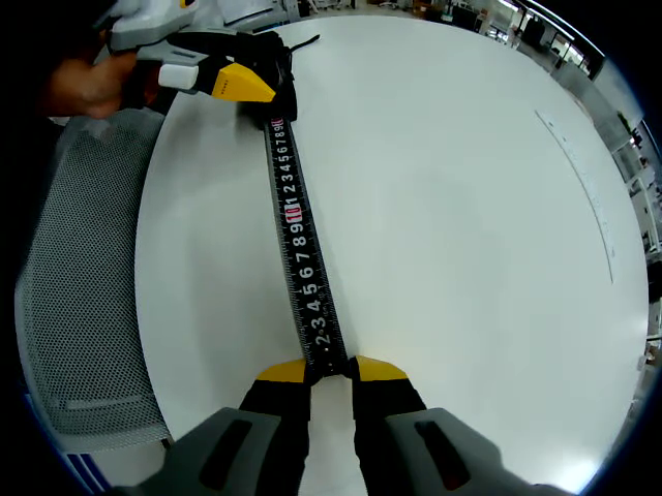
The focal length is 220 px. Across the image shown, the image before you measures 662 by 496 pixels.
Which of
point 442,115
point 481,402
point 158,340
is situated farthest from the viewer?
point 442,115

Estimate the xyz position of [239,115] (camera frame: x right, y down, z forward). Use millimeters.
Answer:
(-103, -153, 186)

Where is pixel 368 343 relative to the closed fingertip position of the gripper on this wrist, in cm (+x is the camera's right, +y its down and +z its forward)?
(1.8, -0.7, 0.2)

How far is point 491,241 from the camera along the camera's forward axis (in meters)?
0.137

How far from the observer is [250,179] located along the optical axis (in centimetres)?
16.2

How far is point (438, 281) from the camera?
13.3 cm

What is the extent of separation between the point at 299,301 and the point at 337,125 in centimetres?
15.2

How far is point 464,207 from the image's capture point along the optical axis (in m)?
0.145

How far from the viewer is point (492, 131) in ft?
0.538

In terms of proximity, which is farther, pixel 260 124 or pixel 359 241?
pixel 260 124

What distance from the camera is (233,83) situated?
110mm

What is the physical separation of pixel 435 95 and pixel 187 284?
0.311 metres

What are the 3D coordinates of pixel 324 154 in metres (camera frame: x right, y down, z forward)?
(-0.008, -0.082, 0.162)

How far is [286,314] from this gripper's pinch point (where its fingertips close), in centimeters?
4.3

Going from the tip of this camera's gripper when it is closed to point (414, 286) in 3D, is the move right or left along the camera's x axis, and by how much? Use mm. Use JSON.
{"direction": "right", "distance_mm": 48}

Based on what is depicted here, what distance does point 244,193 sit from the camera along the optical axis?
15.9cm

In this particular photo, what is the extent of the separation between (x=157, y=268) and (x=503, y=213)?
11.99 inches

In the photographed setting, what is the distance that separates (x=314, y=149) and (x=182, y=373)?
21.6 cm

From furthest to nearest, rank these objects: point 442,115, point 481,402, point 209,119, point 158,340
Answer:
point 209,119
point 442,115
point 158,340
point 481,402

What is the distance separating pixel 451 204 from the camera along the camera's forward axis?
146 millimetres

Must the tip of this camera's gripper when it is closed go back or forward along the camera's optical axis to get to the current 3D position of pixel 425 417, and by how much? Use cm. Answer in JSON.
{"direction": "back", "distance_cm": 7.4}

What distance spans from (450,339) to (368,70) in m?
0.294

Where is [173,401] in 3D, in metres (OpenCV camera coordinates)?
(-0.141, 0.128, 0.120)

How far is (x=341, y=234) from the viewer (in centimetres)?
14.5

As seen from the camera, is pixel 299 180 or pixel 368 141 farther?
pixel 368 141

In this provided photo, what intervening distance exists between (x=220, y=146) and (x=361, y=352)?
0.716 feet

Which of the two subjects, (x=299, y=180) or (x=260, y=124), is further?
(x=260, y=124)
